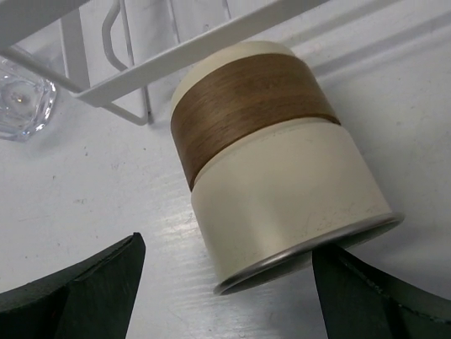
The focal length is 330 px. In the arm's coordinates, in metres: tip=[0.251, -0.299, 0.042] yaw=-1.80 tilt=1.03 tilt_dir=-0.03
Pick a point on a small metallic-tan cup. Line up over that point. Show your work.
Small metallic-tan cup: pixel (275, 169)
Spot straight below the gripper: (227, 243)
Gap right in the image: about 0.030 m
Gap up in the image: about 0.024 m
Image right, in the arm's axes = (cos(yaw), sin(yaw)) = (cos(-1.80), sin(-1.80)) = (-0.227, -0.974)
Image up, in the arm's axes = (-sin(yaw), cos(yaw)) = (0.974, -0.227)
Move = gap right * image right + gap up * image up = 0.030 * (-0.227, -0.974) + 0.024 * (0.974, -0.227) = (0.017, -0.035) m
New position = tip + move = (0.251, -0.299) + (0.017, -0.035) = (0.268, -0.334) m
Distance to move = sqrt(0.017^2 + (-0.035)^2) = 0.039 m
Lined up before moving (within 0.02 m)? 0.039 >= 0.02, so no
